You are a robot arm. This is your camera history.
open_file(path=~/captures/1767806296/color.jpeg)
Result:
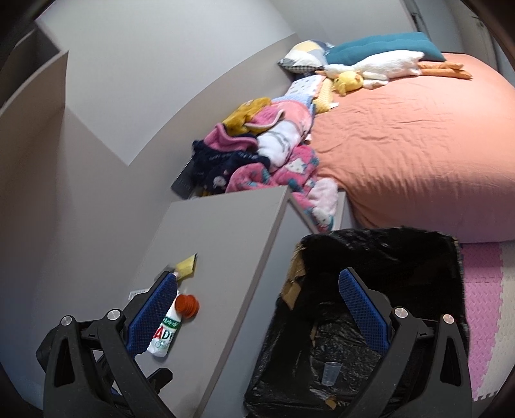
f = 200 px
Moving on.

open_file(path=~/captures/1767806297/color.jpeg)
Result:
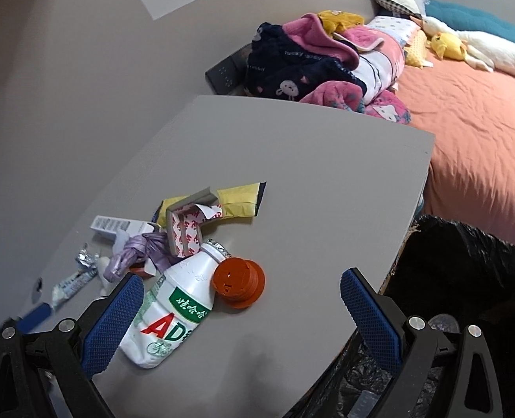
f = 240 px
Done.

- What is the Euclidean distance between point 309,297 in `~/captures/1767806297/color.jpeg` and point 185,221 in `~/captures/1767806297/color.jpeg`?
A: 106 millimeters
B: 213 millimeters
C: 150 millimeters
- C: 150 millimeters
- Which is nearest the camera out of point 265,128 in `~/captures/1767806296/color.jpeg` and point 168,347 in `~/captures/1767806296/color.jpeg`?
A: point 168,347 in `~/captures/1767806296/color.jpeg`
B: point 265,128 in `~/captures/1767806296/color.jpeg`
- A: point 168,347 in `~/captures/1767806296/color.jpeg`
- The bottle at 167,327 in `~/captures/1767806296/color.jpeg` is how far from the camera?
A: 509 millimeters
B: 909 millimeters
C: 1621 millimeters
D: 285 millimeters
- D: 285 millimeters
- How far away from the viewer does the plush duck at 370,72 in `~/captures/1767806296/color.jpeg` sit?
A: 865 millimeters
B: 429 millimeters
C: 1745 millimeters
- A: 865 millimeters
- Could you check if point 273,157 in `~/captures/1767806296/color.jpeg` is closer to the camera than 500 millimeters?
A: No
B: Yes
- A: No
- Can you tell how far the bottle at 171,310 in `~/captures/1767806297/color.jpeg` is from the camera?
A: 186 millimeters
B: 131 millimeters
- A: 186 millimeters
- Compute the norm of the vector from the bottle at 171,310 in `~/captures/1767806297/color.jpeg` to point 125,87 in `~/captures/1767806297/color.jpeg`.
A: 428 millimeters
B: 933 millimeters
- A: 428 millimeters
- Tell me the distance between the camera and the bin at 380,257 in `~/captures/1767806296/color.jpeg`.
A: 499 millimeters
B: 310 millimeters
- B: 310 millimeters
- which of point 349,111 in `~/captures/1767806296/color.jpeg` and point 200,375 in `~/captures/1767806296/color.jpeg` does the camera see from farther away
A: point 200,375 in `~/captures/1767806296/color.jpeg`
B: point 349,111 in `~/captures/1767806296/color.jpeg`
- B: point 349,111 in `~/captures/1767806296/color.jpeg`
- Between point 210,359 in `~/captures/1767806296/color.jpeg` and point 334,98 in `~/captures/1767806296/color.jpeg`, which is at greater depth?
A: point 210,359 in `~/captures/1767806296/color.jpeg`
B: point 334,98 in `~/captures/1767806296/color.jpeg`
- B: point 334,98 in `~/captures/1767806296/color.jpeg`
